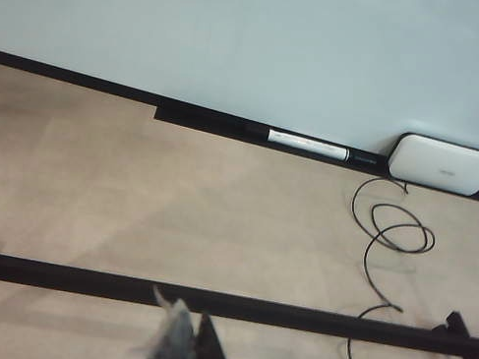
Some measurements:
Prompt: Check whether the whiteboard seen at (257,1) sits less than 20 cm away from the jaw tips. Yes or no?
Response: No

